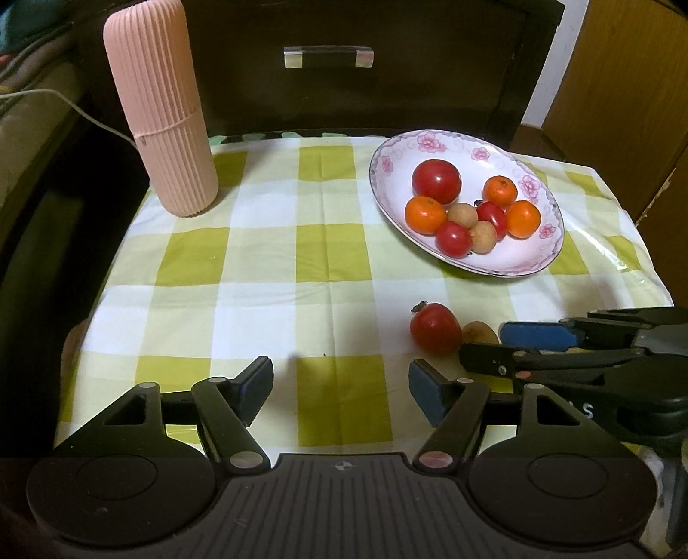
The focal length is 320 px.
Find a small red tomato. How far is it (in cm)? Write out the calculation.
Pixel: (435, 330)
Edges: (436, 302), (436, 354)
Size in the image = 354 - 302 = 52 px
Actual size ≈ 3.3 cm
Distance from the camera = focal length · actual size / size in the image = 320 · 3.3 / 52 = 20.3 cm
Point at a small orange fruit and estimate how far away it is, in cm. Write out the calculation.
Pixel: (424, 214)
Edges: (408, 200), (437, 227)
Size in the image = √((437 - 408)² + (227 - 200)²) = 40 px
Actual size ≈ 3.1 cm
Distance from the camera = focal length · actual size / size in the image = 320 · 3.1 / 40 = 24.8 cm
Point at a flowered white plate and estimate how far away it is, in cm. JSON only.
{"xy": [478, 160], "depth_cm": 30.1}
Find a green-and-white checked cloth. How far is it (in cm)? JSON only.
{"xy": [295, 270], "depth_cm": 23.7}
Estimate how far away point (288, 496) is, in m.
0.048
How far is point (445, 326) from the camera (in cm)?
19.3
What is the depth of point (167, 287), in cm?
22.0
